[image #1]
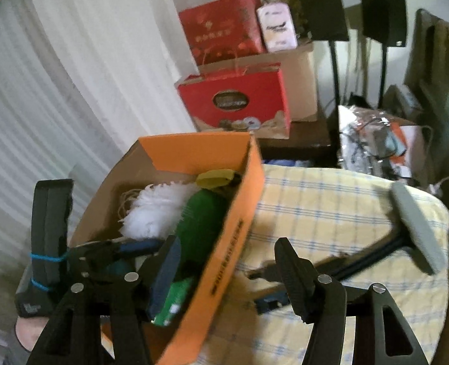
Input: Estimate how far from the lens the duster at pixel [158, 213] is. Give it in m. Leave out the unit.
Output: 0.252
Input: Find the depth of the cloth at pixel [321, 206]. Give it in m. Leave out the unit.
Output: 0.254
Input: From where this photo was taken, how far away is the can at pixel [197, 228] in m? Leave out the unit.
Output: 0.211
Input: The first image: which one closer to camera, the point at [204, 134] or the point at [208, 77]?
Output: point at [204, 134]
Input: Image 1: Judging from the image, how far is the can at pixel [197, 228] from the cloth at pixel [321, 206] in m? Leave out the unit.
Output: 0.175
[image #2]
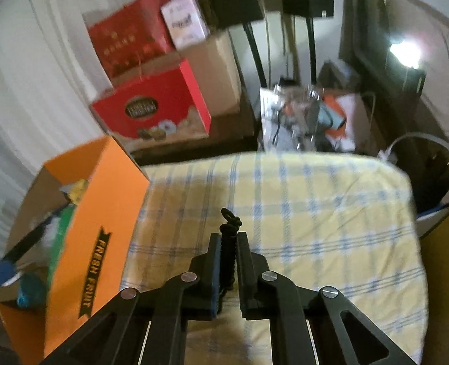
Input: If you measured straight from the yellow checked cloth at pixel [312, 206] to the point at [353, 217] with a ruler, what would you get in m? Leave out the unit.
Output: 0.047
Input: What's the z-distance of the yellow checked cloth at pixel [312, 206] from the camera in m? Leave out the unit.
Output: 0.187
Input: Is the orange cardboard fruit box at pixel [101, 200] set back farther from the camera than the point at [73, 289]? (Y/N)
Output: Y
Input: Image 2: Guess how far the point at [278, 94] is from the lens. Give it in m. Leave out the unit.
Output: 0.531
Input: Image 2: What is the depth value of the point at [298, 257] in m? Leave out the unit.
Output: 0.161
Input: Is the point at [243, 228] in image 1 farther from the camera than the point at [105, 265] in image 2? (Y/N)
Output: Y
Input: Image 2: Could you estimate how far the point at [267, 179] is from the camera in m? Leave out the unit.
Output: 0.221
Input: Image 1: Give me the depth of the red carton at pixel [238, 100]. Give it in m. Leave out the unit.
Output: 0.550
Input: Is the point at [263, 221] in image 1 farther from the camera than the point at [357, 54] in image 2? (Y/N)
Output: N
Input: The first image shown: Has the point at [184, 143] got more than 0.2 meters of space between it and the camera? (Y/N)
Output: Y
